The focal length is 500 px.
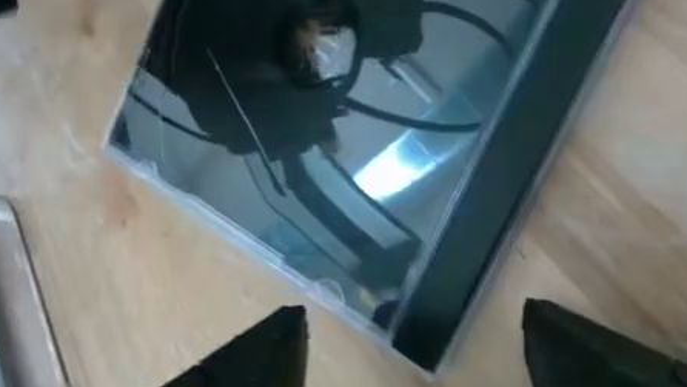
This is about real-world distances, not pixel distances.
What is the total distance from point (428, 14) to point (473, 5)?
0.036 feet

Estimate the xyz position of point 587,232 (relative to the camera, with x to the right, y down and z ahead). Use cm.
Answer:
(5.0, 0.8, 9.8)

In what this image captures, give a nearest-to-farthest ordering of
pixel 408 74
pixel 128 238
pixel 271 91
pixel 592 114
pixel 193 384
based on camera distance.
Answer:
pixel 193 384 → pixel 592 114 → pixel 408 74 → pixel 271 91 → pixel 128 238

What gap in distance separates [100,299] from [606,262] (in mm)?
163

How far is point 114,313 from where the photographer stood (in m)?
0.17

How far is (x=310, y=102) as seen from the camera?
0.14 metres

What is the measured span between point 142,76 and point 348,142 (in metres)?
0.09

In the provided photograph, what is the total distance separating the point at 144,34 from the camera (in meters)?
0.18

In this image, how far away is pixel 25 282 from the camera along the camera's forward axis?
8.11 inches

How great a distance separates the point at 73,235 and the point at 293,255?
0.345ft

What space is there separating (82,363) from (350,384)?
0.371 ft

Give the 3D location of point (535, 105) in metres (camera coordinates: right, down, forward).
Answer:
(0.041, -0.019, 0.107)

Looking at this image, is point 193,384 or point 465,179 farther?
point 465,179

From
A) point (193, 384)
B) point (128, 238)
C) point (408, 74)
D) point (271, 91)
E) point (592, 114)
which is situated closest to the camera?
point (193, 384)

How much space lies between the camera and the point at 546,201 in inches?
4.08

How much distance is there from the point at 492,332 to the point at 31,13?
0.23m

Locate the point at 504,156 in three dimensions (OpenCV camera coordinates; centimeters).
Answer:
(3.5, -0.8, 10.9)

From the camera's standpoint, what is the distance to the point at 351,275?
12.5 cm

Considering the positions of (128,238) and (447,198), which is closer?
(447,198)

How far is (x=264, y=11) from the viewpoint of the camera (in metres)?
0.15

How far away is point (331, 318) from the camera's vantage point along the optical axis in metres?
0.13

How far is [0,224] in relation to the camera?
0.727ft
